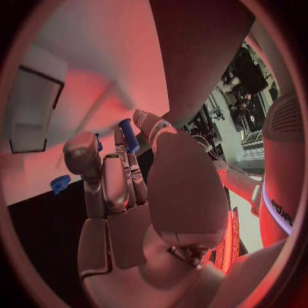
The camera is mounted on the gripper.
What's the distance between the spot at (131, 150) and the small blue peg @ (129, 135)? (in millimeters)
18
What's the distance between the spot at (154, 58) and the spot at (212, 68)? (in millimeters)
147
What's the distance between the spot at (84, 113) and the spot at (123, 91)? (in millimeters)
48
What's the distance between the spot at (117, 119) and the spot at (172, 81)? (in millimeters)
99
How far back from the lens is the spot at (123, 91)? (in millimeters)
86
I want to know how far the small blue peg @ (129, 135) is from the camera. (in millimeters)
125
